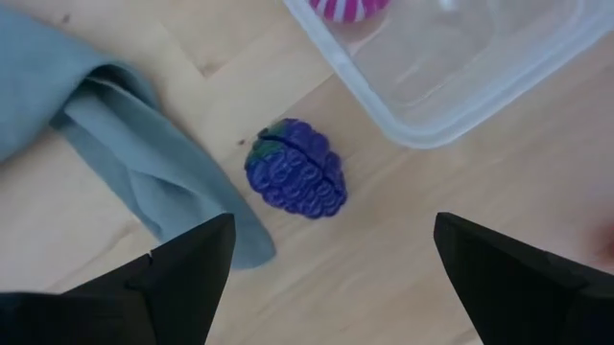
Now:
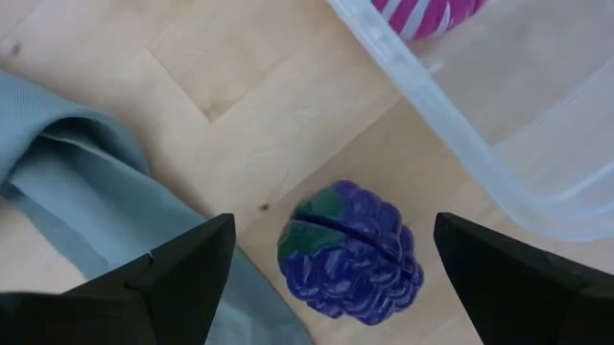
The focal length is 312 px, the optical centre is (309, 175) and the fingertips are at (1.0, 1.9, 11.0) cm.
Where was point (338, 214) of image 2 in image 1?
[283, 133]
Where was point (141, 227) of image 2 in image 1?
[154, 150]
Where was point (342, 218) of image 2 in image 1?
[285, 136]
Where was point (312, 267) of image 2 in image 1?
[265, 167]
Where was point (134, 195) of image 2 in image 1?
[148, 124]
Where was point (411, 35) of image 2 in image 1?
[340, 21]
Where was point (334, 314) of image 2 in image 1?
[276, 198]
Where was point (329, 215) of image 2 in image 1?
[277, 134]
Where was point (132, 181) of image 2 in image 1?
[147, 115]
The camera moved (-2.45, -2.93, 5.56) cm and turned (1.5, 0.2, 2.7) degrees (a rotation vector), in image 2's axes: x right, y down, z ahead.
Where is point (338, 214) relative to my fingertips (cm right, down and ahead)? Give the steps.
Same point in image 1: (283, 133)
Lens distortion: small
Without the rotation = (283, 133) rotated by (-1.5, -0.2, -2.7) degrees = (280, 143)
Disparity in y = 143 − 214 = -71 px
Pixels from centre = 143 − 175 = -32 px
Depth = (focal length × move down − pixels from centre × move ahead) / disparity = (312 × (-2.93) − (-32) × 5.56) / (-71) = (-914.16 − (-177.92)) / (-71) = -736.24 / (-71) = 10.4 cm
Right of the camera = (x − centre x) × depth / focal length = (338 − 309) × 10.4 / 312 = 1.0 cm
Down from the camera = (y − centre y) × depth / focal length = (214 − 175) × 10.4 / 312 = 1.3 cm
From the fingertips = (right, down, depth) − fingertips = (1.0, 1.3, 10.4) − (1.0, 1.9, 11.0) = (0.0, -0.6, -0.6) cm
Between the fingers? yes
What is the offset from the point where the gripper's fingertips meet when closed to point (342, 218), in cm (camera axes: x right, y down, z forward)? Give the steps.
Same point in image 1: (285, 136)
Lens distortion: small
Without the rotation = (285, 136) rotated by (-1.5, -0.2, -2.7) degrees = (282, 145)
Disparity in y = 145 − 218 = -73 px
Pixels from centre = 145 − 175 = -30 px
Depth = (focal length × move down − pixels from centre × move ahead) / disparity = (312 × (-2.93) − (-30) × 5.56) / (-73) = (-914.16 − (-166.8)) / (-73) = -747.36 / (-73) = 10.2 cm
Right of the camera = (x − centre x) × depth / focal length = (342 − 309) × 10.2 / 312 = 1.1 cm
Down from the camera = (y − centre y) × depth / focal length = (218 − 175) × 10.2 / 312 = 1.4 cm
From the fingertips = (right, down, depth) − fingertips = (1.1, 1.4, 10.2) − (1.0, 1.9, 11.0) = (0.1, -0.5, -0.8) cm
Between the fingers? yes
